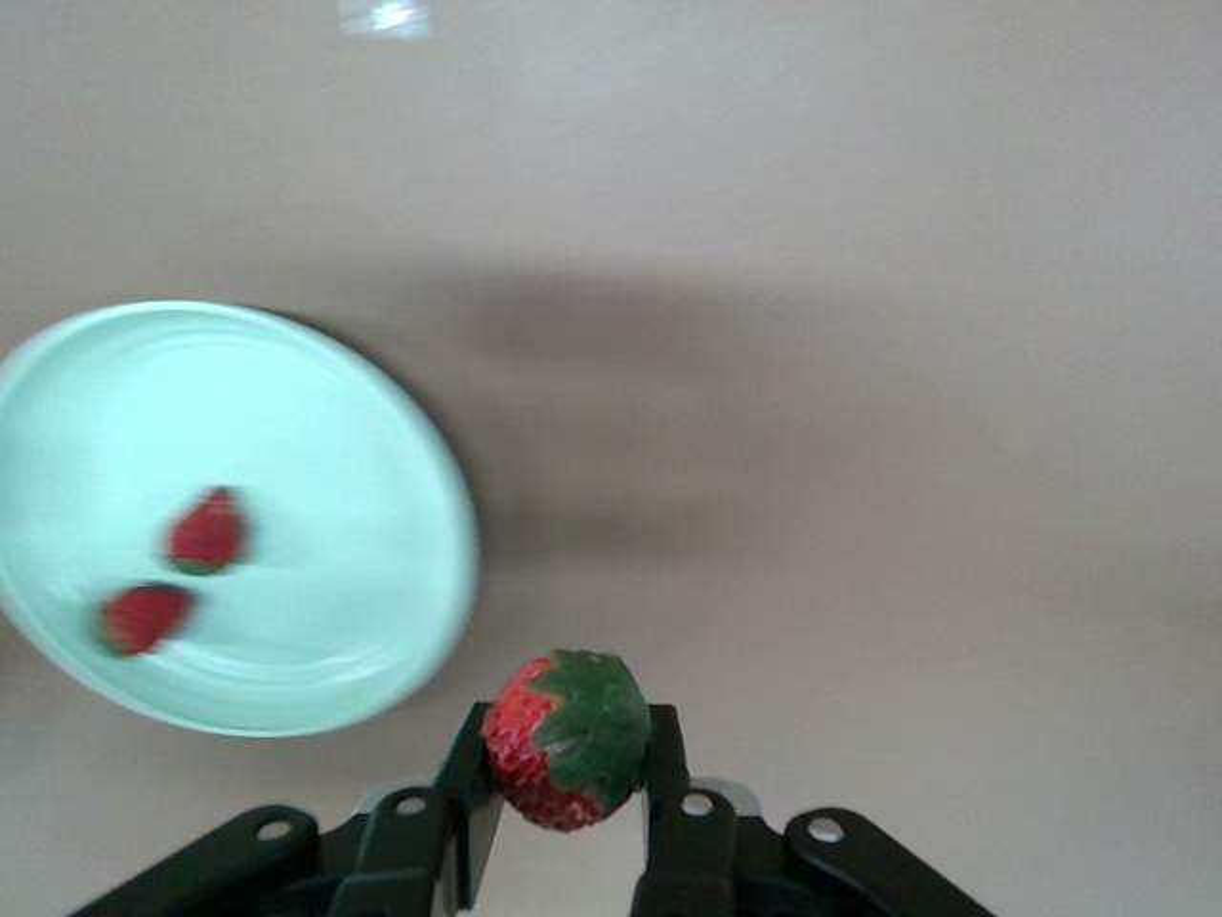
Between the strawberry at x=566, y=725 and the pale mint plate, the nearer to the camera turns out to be the strawberry.
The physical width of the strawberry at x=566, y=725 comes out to 3cm.
